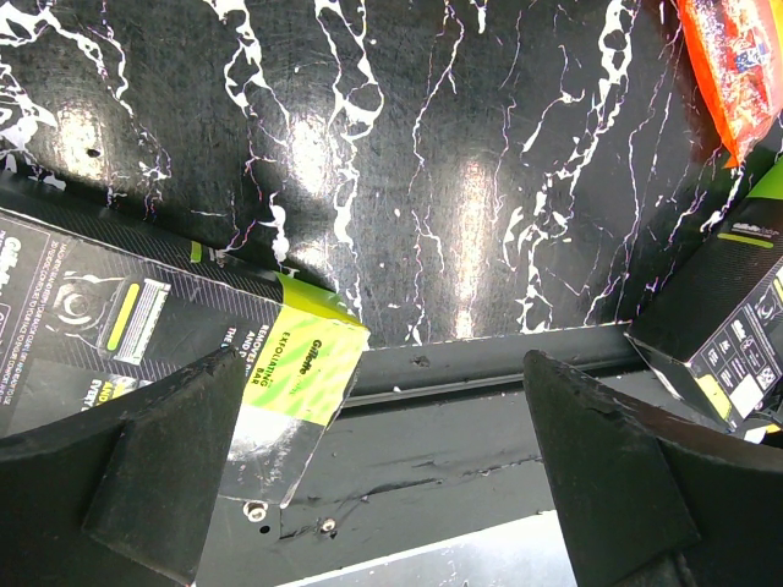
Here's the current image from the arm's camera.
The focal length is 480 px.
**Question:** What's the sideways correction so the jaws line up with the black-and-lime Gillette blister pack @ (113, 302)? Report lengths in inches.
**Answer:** left 4.0in

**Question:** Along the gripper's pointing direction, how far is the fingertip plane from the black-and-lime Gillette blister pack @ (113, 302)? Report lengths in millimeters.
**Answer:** about 29mm

